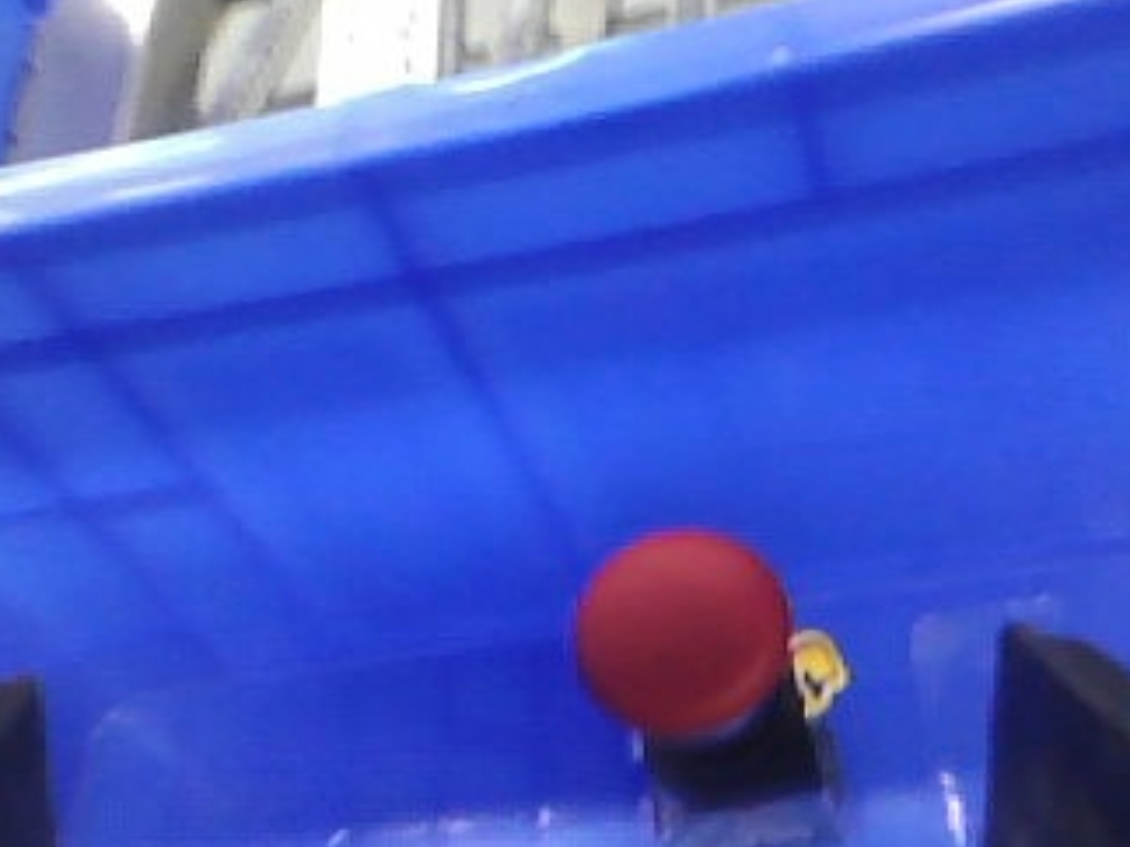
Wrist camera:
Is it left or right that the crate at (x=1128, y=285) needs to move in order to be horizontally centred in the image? left
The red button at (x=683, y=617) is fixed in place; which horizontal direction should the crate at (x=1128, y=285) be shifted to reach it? left
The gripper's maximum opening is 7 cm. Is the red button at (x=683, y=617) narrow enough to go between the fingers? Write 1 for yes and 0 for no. 1
